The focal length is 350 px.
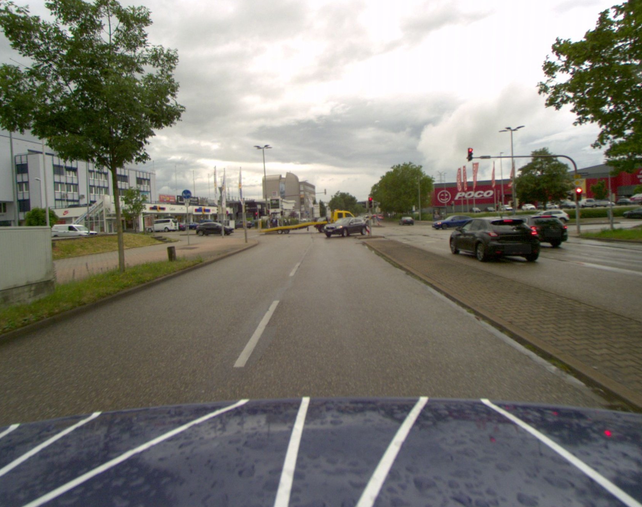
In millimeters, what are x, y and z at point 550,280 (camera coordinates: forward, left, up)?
(8855, -5571, -632)

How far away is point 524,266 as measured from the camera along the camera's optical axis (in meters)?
11.1

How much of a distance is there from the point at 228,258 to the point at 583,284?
39.8 feet

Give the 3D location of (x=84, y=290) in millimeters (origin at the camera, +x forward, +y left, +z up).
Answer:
(7384, 5105, -776)

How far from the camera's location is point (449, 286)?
27.3 ft

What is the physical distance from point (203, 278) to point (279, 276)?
7.23 ft

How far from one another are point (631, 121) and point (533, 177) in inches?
1395

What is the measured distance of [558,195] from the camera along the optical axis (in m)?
45.4

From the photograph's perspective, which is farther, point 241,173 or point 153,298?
point 241,173

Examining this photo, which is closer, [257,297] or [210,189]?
[257,297]

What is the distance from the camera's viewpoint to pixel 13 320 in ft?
17.3

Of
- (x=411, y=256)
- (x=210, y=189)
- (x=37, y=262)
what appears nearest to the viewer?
(x=37, y=262)

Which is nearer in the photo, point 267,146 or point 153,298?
point 153,298

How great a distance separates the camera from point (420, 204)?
77.3m

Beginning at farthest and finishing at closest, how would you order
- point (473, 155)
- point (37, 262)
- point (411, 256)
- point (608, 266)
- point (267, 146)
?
point (267, 146) > point (473, 155) > point (411, 256) > point (608, 266) > point (37, 262)

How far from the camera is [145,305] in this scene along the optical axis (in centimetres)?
716

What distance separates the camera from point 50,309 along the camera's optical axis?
6.00 meters

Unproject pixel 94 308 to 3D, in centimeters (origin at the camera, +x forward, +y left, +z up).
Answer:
(651, 430, -102)

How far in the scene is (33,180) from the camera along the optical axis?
55.4 meters

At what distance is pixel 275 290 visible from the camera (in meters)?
8.26

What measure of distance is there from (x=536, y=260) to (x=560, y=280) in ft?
5.43

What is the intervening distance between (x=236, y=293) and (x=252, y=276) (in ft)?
7.74

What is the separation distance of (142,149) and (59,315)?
14.8ft
